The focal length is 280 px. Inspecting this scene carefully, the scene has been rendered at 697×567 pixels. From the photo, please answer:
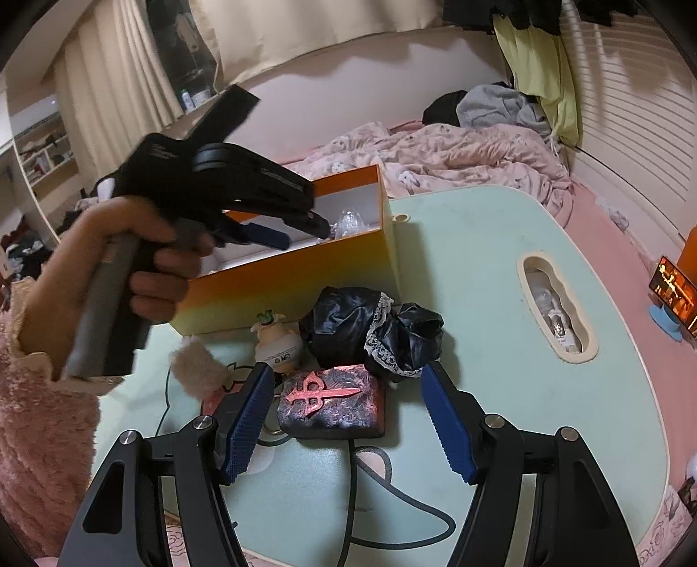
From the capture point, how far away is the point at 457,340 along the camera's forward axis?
0.589 ft

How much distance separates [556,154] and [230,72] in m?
1.569

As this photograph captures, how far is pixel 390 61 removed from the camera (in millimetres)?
992

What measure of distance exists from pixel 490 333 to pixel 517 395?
50 mm

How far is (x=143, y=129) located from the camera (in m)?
1.131

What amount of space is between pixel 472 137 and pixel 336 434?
1067 mm

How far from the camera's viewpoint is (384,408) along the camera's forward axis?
15.8 centimetres

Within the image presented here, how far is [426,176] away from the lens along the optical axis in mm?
602

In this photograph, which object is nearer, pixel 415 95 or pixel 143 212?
pixel 143 212

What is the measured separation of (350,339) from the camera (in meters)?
0.155

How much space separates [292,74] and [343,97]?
0.293m

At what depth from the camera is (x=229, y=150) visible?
133 millimetres

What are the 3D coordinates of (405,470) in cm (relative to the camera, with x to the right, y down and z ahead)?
(3.2, 10.2, 12.5)

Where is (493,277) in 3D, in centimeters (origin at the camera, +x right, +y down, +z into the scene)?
(12.3, -0.7, 21.2)

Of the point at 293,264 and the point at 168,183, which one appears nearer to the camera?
the point at 168,183

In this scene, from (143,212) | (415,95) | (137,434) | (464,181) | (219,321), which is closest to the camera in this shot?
(137,434)

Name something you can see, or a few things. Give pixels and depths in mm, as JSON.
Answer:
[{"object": "box", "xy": [302, 278], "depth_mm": 202}, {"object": "pouch", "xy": [333, 408], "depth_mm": 140}]

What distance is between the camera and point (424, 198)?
1.072 feet
